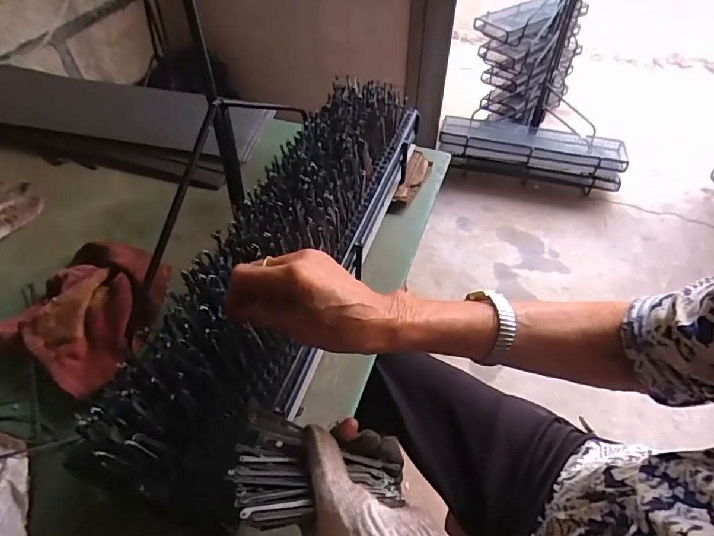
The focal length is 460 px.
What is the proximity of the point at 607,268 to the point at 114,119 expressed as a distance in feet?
4.56

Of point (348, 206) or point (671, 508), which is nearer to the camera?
point (671, 508)

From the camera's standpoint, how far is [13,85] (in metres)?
0.85

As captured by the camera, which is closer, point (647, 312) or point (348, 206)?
point (647, 312)

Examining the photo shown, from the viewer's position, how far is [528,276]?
140.3cm

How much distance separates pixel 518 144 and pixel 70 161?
1349mm

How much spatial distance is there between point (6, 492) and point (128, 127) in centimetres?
58.1

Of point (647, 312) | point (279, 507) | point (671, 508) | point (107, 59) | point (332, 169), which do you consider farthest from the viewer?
point (107, 59)

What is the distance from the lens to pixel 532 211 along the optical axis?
1.57 metres

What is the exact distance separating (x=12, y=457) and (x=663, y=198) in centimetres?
203.3

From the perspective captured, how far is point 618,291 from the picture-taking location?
4.594 feet

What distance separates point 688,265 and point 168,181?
5.197ft

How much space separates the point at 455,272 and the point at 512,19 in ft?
3.29

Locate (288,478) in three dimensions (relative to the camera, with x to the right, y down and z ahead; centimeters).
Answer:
(-5.0, 15.3, 34.2)

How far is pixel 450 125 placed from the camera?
1668 millimetres

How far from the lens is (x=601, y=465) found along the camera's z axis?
1.437 ft

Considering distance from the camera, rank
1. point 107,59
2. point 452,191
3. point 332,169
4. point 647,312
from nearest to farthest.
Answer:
point 647,312, point 332,169, point 107,59, point 452,191

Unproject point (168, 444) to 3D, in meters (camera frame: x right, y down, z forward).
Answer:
(-0.148, 0.138, 0.369)

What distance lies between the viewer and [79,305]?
0.53 meters

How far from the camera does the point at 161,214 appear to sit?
0.66 meters

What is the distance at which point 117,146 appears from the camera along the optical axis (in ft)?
2.57

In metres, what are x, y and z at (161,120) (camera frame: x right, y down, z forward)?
(-0.339, -0.255, 0.804)

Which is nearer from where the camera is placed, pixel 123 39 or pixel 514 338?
pixel 514 338
